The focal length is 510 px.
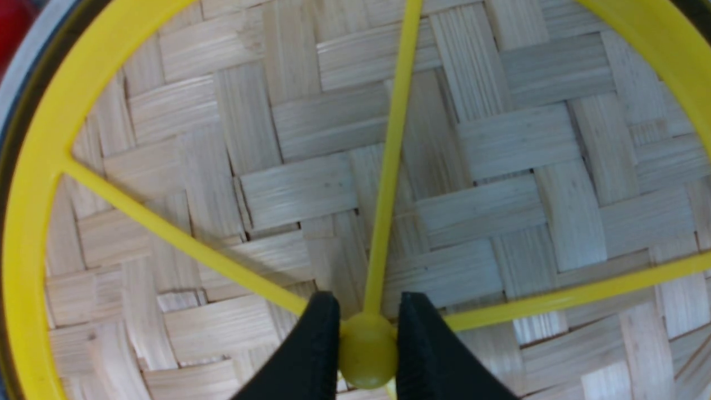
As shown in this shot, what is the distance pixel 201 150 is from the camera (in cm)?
12.1

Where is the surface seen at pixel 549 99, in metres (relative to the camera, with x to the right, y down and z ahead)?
(0.047, -0.024, 0.123)

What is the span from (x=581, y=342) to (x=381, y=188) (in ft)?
0.201

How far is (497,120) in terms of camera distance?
0.404 ft

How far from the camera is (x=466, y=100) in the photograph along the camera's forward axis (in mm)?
123

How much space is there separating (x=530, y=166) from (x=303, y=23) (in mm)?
65

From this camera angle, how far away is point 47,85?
0.123m

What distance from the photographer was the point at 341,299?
11.8 centimetres

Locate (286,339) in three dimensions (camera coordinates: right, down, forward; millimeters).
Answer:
(-13, 26, 93)

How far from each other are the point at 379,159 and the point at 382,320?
37 mm

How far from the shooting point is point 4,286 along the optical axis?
12.7 cm

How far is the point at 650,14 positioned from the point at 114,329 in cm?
14.8

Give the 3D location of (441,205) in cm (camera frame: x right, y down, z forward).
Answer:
(2.1, 0.1, 12.2)

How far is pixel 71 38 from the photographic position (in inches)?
4.77

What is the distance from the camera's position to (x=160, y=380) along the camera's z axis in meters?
0.124

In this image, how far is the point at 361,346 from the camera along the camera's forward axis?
10.4cm

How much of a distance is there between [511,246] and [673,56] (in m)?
0.060

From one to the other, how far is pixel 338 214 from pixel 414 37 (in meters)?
0.047
